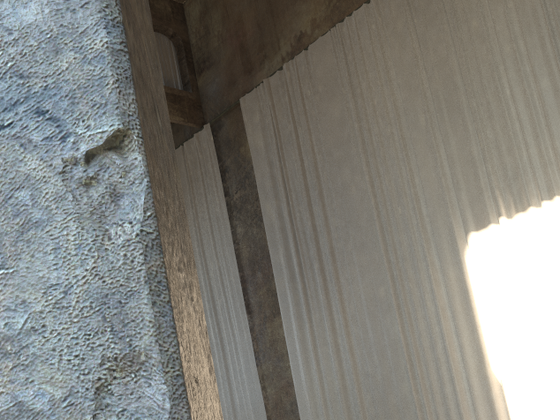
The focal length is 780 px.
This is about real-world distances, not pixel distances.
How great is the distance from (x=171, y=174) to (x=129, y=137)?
20 cm

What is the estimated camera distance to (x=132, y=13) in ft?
3.83

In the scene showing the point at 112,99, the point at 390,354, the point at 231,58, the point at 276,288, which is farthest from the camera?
the point at 231,58

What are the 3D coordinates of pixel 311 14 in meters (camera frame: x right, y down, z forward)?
(0.57, -3.34, 14.21)

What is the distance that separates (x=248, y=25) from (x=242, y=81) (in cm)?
103

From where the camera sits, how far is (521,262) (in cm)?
1038

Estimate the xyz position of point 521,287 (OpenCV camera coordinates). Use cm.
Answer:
(325, 102, 1023)

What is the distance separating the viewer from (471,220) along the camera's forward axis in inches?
434

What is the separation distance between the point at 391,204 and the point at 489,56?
2.56m

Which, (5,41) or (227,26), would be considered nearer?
(5,41)

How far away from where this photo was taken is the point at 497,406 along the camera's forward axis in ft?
33.8

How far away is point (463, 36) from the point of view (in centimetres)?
1154

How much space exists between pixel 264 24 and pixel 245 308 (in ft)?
17.2

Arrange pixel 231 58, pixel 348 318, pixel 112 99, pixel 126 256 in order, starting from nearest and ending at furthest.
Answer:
pixel 126 256
pixel 112 99
pixel 348 318
pixel 231 58

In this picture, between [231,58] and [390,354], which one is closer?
[390,354]

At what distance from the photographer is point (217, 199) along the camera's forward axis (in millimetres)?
15469

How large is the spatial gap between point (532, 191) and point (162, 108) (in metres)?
9.80

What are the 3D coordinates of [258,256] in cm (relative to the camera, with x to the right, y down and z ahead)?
(-40, 87, 1468)

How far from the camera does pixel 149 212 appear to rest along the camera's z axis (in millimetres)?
971

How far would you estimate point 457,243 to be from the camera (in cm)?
1111

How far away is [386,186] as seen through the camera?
40.2 ft

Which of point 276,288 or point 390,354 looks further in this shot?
point 276,288

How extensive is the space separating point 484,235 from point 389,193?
74.3 inches
